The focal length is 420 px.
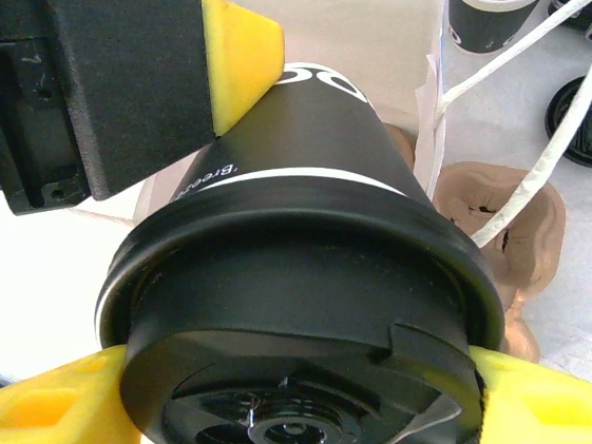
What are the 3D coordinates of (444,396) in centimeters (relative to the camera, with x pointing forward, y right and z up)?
(7.2, 2.5, -3.0)

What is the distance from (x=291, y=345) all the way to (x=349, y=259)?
1.7 cm

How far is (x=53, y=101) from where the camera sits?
0.313ft

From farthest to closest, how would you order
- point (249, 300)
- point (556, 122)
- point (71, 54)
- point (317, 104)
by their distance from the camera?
1. point (556, 122)
2. point (317, 104)
3. point (71, 54)
4. point (249, 300)

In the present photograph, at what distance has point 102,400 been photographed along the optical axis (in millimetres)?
72

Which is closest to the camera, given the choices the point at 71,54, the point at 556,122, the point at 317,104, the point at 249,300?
the point at 249,300

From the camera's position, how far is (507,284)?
0.326m

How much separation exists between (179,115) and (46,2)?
3.6 cm

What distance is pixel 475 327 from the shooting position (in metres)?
0.087

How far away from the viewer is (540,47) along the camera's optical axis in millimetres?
403

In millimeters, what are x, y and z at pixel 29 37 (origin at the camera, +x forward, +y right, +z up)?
(87, -58, 40)

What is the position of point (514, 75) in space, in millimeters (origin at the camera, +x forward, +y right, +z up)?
(407, 216, 145)

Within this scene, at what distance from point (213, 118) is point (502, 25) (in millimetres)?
345

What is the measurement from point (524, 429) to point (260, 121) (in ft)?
0.268

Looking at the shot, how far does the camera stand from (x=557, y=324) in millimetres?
372

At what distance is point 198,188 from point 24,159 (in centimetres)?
5.0

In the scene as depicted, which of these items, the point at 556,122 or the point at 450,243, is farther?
the point at 556,122

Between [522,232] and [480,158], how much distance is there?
0.325 feet

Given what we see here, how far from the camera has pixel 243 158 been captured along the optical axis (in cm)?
8.8

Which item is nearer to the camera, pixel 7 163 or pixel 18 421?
pixel 18 421

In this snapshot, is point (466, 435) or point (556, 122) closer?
point (466, 435)

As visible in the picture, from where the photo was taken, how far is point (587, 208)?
0.378 metres

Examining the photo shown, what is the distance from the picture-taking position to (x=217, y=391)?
0.240 ft
